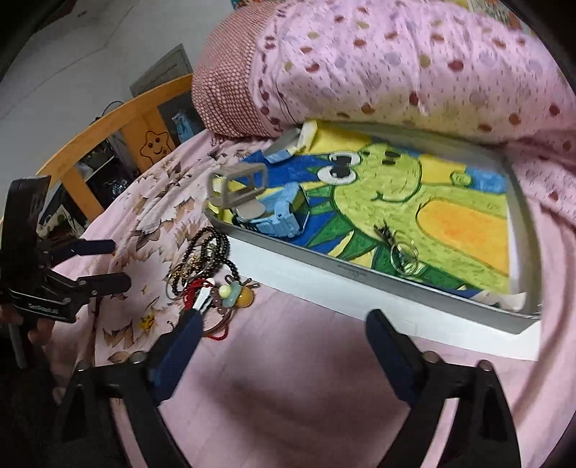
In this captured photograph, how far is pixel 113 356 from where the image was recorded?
6.53 inches

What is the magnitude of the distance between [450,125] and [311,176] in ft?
0.659

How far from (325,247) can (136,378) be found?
17.8 centimetres

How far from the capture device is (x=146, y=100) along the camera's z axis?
1.223ft

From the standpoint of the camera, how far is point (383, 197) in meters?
0.222

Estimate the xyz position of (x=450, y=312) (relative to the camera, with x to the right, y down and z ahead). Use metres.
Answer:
(0.125, 0.046, 0.126)

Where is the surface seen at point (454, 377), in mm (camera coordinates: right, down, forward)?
(61, 45, 52)

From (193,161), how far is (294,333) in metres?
0.421

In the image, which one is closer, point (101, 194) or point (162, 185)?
point (162, 185)

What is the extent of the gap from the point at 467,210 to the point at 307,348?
217 mm

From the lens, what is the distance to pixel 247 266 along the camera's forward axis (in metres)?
0.213

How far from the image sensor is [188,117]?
4.329 feet

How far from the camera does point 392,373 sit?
0.239ft

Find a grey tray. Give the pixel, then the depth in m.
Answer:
(360, 274), 0.154 m

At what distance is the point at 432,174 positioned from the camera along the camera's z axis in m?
0.223

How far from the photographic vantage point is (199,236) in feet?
0.874

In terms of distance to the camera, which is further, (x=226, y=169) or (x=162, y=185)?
(x=162, y=185)

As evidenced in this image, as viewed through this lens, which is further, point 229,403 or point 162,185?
point 162,185
